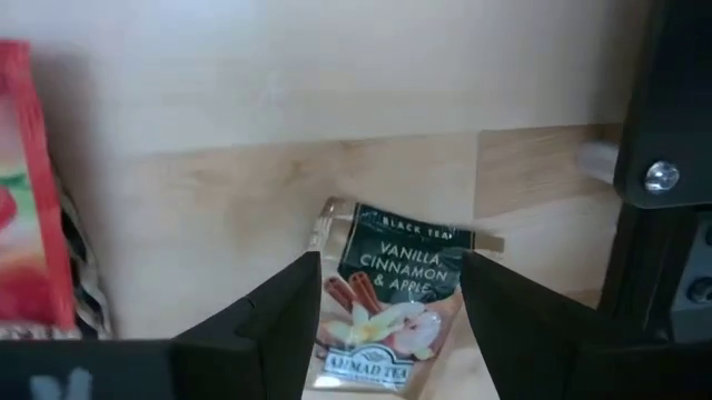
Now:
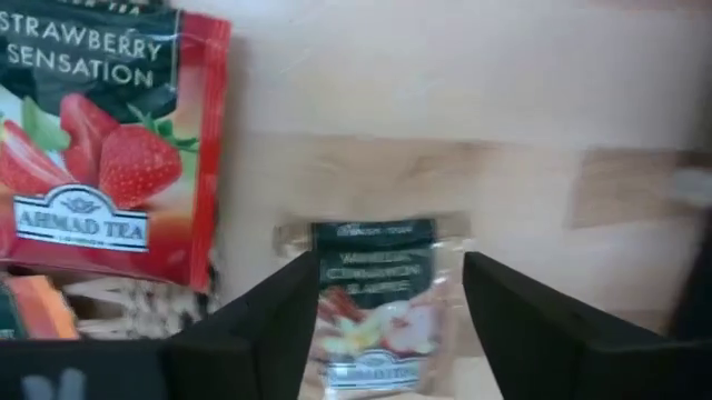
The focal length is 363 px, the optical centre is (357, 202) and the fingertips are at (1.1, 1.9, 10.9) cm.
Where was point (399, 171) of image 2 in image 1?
[275, 177]
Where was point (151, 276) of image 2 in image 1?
[9, 320]
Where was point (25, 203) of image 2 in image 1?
out of view
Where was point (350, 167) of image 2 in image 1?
[219, 180]
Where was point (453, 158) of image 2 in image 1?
[334, 157]
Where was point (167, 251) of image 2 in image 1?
[23, 292]
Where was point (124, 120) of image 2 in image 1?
out of view
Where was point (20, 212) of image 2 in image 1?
out of view
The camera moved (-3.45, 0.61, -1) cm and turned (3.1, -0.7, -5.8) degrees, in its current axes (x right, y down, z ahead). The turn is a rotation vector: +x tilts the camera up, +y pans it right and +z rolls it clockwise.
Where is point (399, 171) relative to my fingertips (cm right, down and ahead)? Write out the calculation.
Same point in image 1: (275, 177)
Lens distortion: small
Without the rotation = (275, 177) rotated by (-3.1, 0.7, 5.8) degrees = (282, 189)
Parallax in x = 282 - 399 = -117 px
Pixels from centre = 282 - 357 = -75 px
Depth = (focal length · move right - pixels from centre · move ahead) / parallax = (363 · (-3.45) - (-75) · (-1)) / (-117) = (-1252.35 - 75) / (-117) = -1327.35 / (-117) = 11.3 cm
Right of the camera = (x - centre x) · depth / focal length = (399 - 357) · 11.3 / 363 = 1.3 cm
Down from the camera = (y - centre y) · depth / focal length = (171 - 202) · 11.3 / 363 = -1.0 cm
From the fingertips = (right, down, depth) - fingertips = (1.3, -1.0, 11.3) - (1.1, 1.9, 10.9) = (0.2, -2.9, 0.4) cm
If I closed now, would that point be between the fingertips? no
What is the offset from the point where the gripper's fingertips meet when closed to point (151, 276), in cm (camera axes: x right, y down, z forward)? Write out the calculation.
Same point in image 1: (9, 320)
Lens distortion: small
Without the rotation = (9, 320) rotated by (-3.1, 0.7, 5.8) degrees = (1, 304)
Parallax in x = 1 - 151 = -150 px
Pixels from centre = 1 - 357 = -356 px
Depth = (focal length · move right - pixels from centre · move ahead) / parallax = (363 · (-3.45) - (-356) · (-1)) / (-150) = (-1252.35 - 356) / (-150) = -1608.35 / (-150) = 10.7 cm
Right of the camera = (x - centre x) · depth / focal length = (151 - 357) · 10.7 / 363 = -6.1 cm
Down from the camera = (y - centre y) · depth / focal length = (276 - 202) · 10.7 / 363 = 2.2 cm
From the fingertips = (right, down, depth) - fingertips = (-6.1, 2.2, 10.7) - (1.1, 1.9, 10.9) = (-7.2, 0.3, -0.2) cm
If I closed now, would that point be between the fingertips? no
